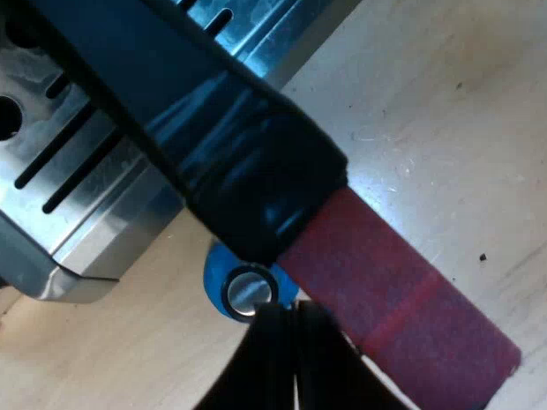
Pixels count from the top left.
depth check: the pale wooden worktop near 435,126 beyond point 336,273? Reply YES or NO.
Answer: YES.
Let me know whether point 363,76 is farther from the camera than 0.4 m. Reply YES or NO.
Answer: NO.
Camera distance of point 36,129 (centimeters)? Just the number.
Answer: 22.6
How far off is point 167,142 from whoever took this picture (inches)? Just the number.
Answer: 3.8
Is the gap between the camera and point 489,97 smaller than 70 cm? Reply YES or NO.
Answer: YES.
